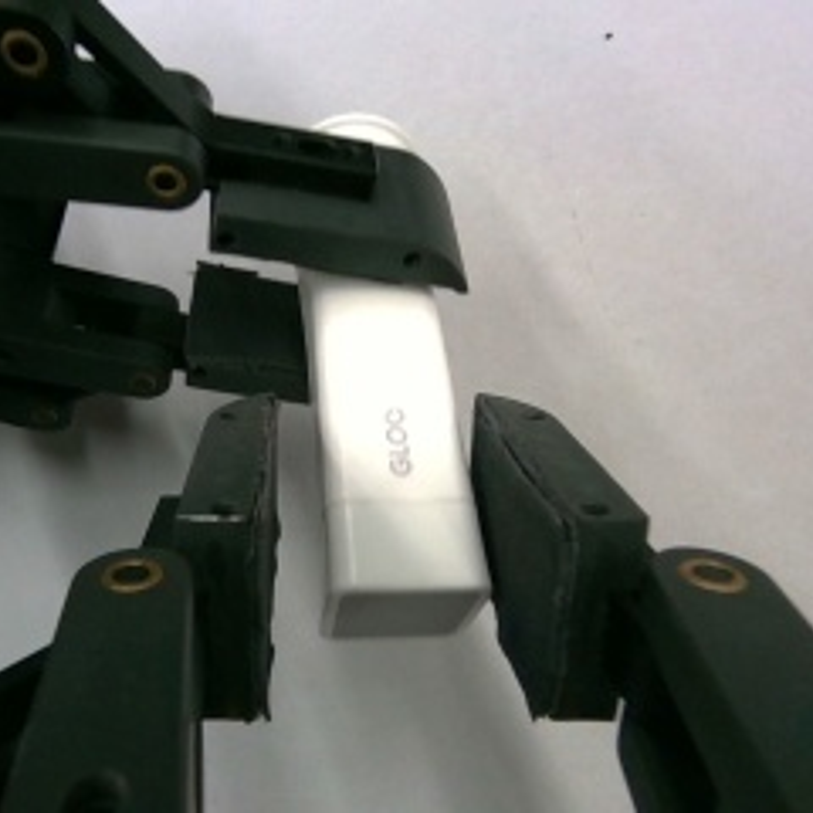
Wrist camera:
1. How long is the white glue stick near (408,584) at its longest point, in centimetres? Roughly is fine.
5 cm
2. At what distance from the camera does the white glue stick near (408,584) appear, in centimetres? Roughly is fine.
9 cm
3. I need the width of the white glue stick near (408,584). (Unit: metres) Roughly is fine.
0.02 m
